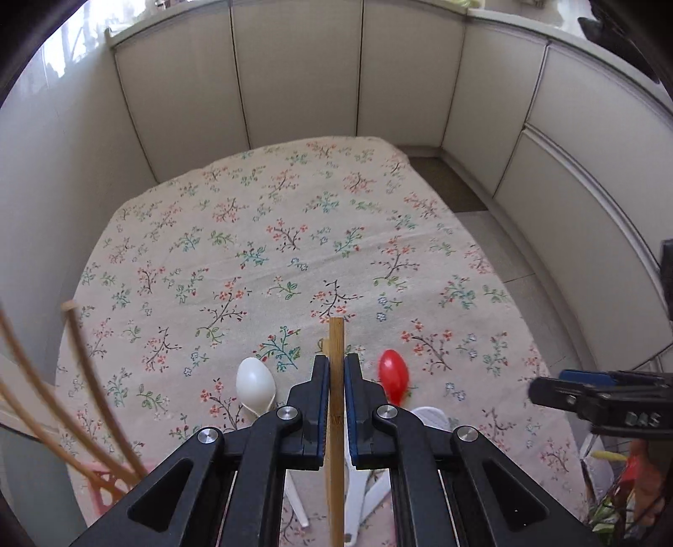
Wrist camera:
Which one's further back, the spot at (253, 250) or the spot at (150, 390)? the spot at (253, 250)
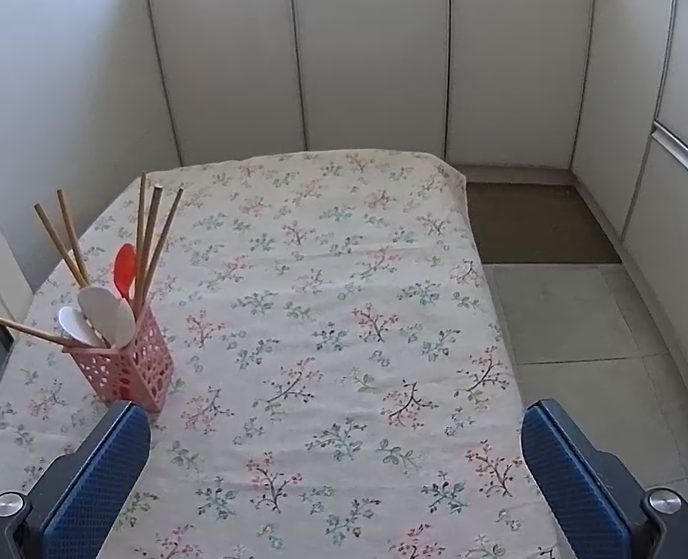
Which one's further back, the spot at (339, 410) or the spot at (527, 292)? the spot at (527, 292)
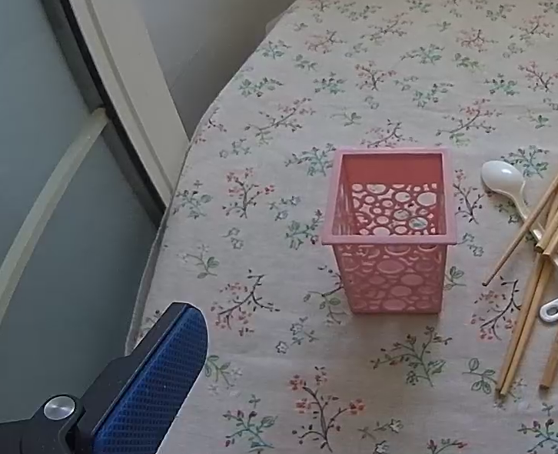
Which one's further back, the spot at (61, 215) or the spot at (487, 39)? the spot at (487, 39)
